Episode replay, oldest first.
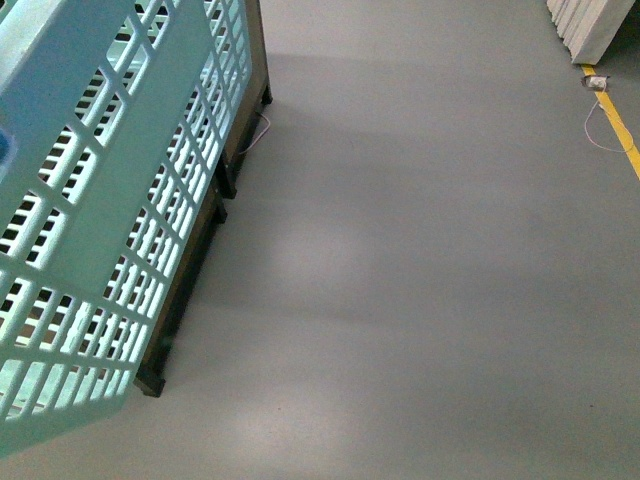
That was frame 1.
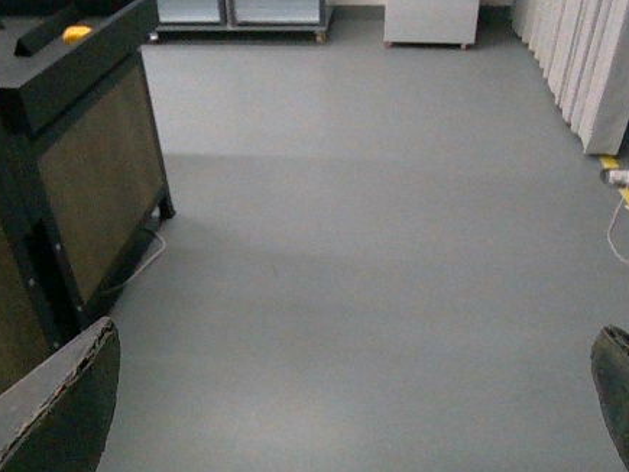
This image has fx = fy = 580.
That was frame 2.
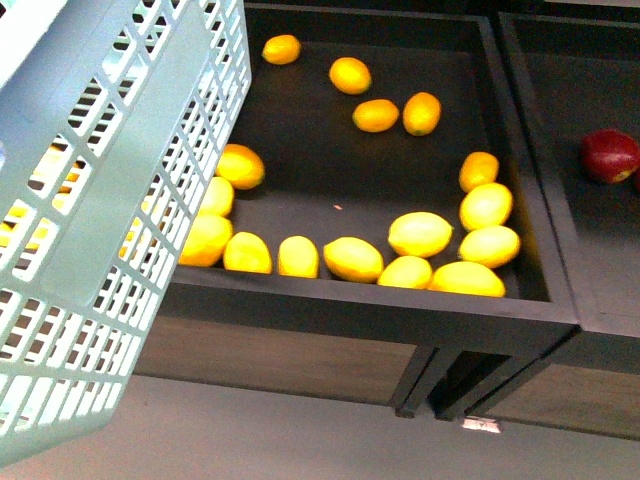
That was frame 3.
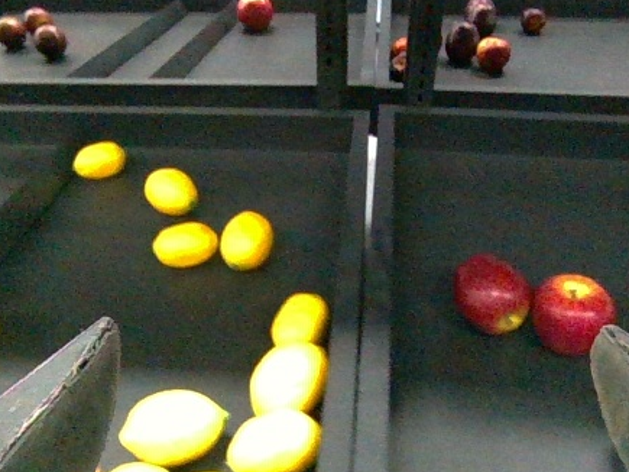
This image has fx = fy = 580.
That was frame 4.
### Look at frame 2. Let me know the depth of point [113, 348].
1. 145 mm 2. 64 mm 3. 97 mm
3

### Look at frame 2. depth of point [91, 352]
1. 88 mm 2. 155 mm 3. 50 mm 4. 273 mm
1

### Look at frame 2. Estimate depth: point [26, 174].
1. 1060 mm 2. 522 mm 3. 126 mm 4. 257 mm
1

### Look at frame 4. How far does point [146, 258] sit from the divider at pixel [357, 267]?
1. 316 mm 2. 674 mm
1

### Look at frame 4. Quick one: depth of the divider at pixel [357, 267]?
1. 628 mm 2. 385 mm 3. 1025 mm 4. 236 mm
1

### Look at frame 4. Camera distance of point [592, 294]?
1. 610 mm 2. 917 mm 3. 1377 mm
1

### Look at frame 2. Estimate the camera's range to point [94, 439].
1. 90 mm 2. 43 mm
1

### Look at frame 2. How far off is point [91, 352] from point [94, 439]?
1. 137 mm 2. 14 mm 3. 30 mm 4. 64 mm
2

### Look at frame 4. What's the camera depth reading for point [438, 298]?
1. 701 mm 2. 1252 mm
1

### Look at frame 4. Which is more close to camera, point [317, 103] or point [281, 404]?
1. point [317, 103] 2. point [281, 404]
2

